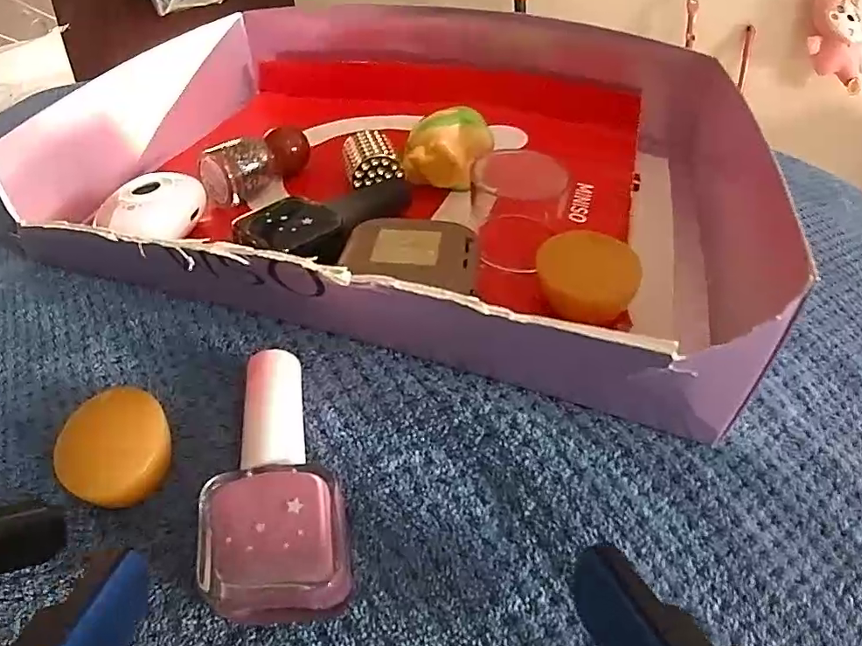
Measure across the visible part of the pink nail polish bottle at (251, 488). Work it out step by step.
Physical size ≈ 3.4 cm
Endpoints: (199, 494), (336, 480)
Size in pixels = √((336 - 199)² + (494 - 480)²) = 138 px
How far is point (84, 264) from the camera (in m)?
0.210
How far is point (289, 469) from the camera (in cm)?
12.9
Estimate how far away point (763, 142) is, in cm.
13.0
